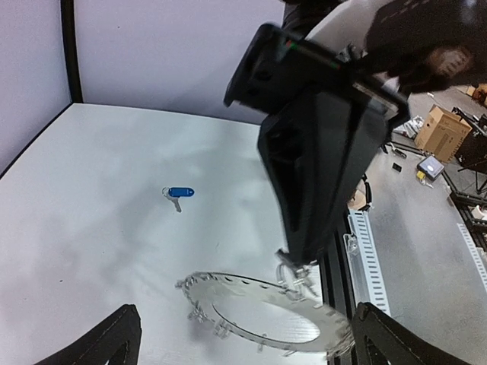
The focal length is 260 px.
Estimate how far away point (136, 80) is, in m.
0.694
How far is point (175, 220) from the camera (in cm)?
44.7
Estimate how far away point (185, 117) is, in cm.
69.5
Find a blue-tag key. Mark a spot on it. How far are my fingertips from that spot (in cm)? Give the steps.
Where the fingertips would meet: pixel (245, 322), depth ≈ 9.2 cm
Blue-tag key: pixel (175, 192), depth ≈ 49.0 cm
Forward = object depth - fingertip depth = 49.0 - 9.2 = 39.8 cm
Right of the fingertips ≈ -12.3 cm
Down from the fingertips ≈ -3.9 cm
Total distance = sqrt(forward^2 + right^2 + down^2) = sqrt(39.8^2 + (-12.3)^2 + (-3.9)^2) = 41.8 cm
